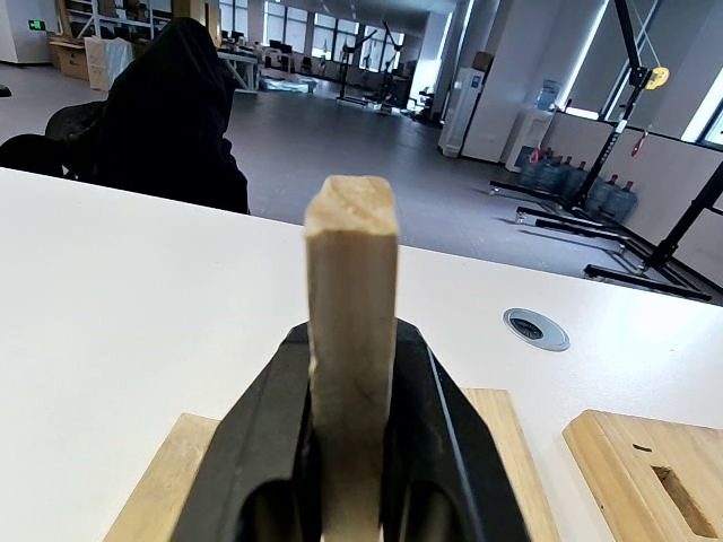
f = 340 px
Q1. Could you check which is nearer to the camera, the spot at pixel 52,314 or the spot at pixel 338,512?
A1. the spot at pixel 338,512

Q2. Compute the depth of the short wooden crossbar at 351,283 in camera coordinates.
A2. 4.6 centimeters

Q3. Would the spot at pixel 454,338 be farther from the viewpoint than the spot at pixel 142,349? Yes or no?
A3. yes

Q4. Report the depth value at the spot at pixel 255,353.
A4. 22.7 centimeters

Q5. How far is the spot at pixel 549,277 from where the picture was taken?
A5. 42.4 centimeters

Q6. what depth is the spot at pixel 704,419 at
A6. 26.0 centimeters

